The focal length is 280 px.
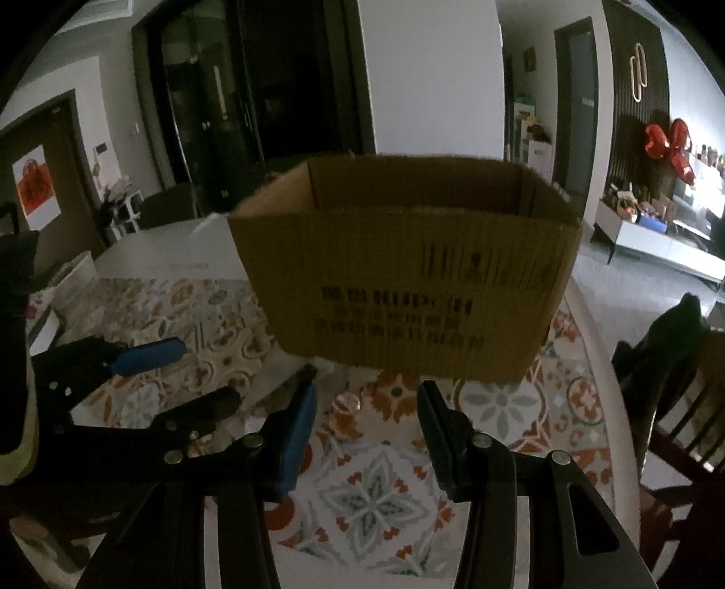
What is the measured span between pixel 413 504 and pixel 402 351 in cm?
12.0

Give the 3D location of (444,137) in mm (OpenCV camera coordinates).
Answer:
(343, -779, 1037)

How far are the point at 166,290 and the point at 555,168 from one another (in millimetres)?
3547

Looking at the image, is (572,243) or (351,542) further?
(351,542)

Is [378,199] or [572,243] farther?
[378,199]

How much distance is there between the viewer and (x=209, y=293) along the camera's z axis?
0.38 meters

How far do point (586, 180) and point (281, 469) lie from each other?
9.776 feet

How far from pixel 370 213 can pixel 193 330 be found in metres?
0.30

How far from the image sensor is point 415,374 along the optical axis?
0.24 meters

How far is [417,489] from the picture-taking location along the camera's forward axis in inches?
6.59

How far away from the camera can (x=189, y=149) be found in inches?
53.72

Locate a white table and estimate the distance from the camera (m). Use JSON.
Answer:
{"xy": [149, 253], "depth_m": 0.573}

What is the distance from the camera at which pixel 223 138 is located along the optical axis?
131.0cm

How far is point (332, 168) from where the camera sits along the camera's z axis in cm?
26.7

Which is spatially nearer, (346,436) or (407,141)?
(346,436)

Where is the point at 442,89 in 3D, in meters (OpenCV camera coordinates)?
(0.319, -0.948, 0.882)

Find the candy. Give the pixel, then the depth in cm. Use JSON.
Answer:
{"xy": [346, 401], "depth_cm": 21.1}

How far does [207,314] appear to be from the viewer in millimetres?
340

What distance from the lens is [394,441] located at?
198mm
